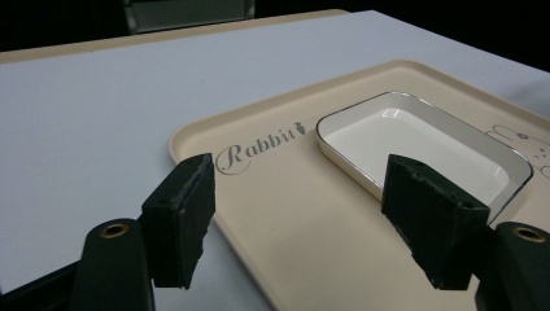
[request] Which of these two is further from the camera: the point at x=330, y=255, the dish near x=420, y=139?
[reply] The dish near x=420, y=139 is farther.
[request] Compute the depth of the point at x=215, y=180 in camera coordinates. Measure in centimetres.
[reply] Around 22.9 cm.
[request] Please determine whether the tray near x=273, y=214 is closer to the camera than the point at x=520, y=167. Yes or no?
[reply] Yes.
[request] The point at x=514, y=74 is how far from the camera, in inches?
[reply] Its depth is about 17.8 in.
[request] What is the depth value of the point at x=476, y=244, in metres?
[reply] The point at x=476, y=244 sits about 0.070 m away.
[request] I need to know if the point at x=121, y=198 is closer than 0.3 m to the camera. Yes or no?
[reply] Yes.
